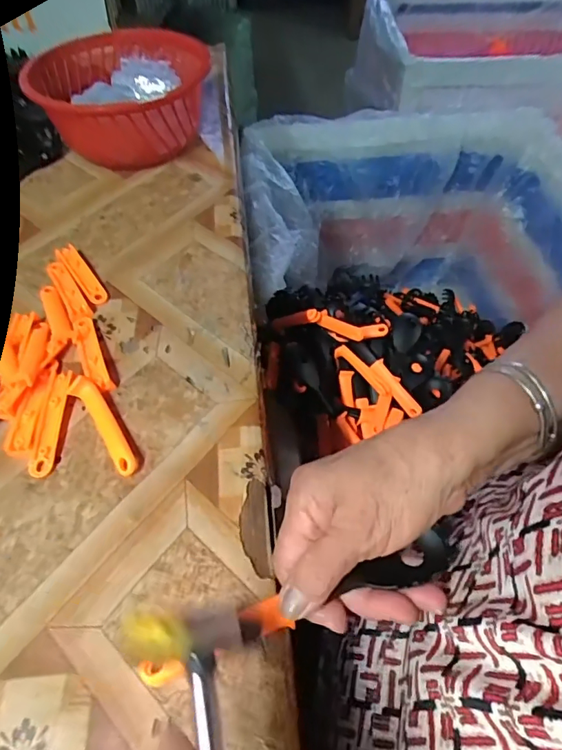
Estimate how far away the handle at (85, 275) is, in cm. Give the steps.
Edges: (62, 248), (105, 303)
Physical size ≈ 5.8 cm
Size in pixels = √((105 − 62)² + (303 − 248)²) = 70 px
Focal length ≈ 480 px
Depth = focal length × physical size / size in pixels = 480 × 5.8 / 70 = 39.8 cm
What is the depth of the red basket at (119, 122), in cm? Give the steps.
Edges: (19, 75), (207, 75)
Physical size ≈ 19.9 cm
Size in pixels = 207 − 19 = 188 px
Depth = focal length × physical size / size in pixels = 480 × 19.9 / 188 = 50.8 cm
